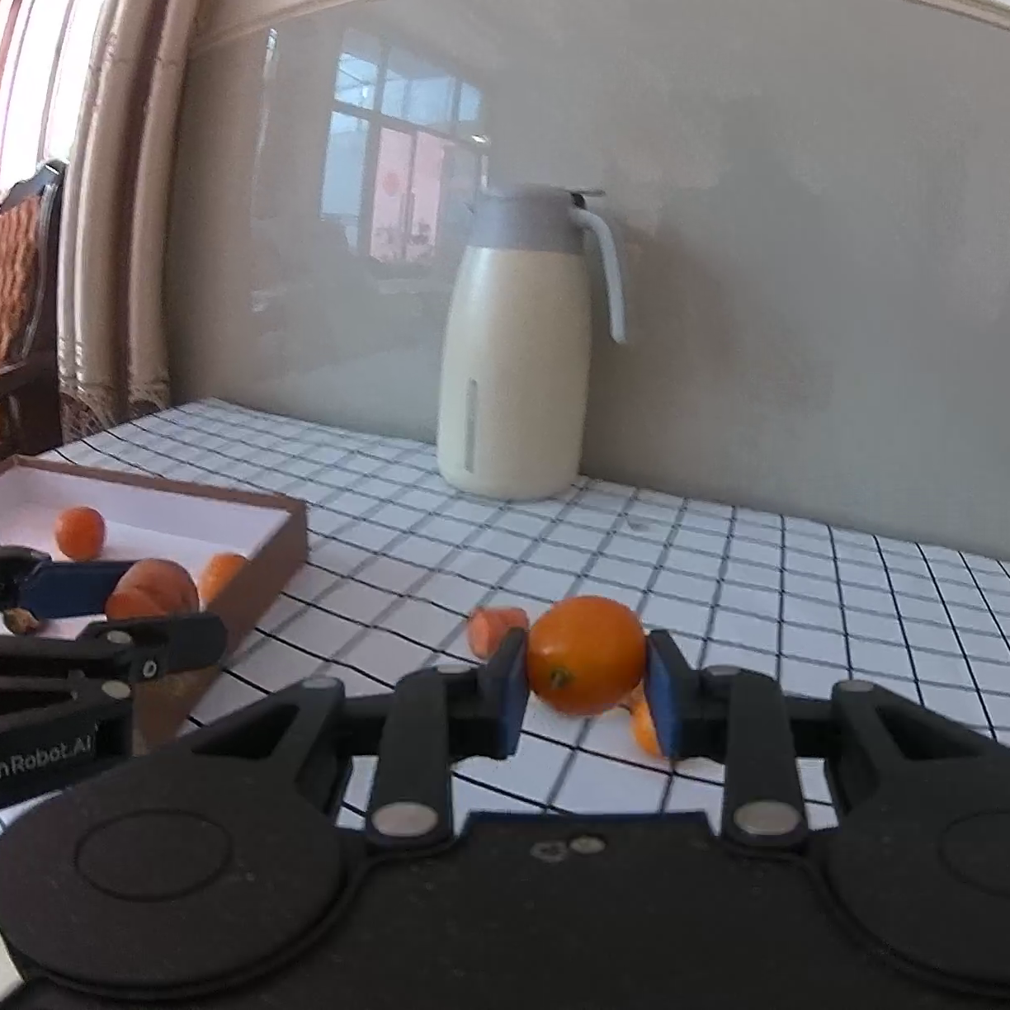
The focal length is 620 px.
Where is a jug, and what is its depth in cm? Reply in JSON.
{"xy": [513, 385], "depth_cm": 49.4}
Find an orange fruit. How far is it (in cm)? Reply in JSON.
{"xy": [587, 646], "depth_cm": 13.0}
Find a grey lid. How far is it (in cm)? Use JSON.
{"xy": [522, 214], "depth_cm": 45.6}
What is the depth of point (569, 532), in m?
0.492
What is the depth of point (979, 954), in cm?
3.3
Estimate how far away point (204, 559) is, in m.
0.370
